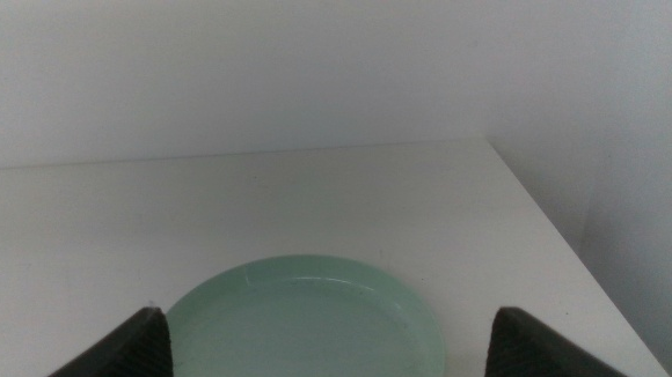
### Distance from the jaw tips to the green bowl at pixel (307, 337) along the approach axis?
8.3 inches.

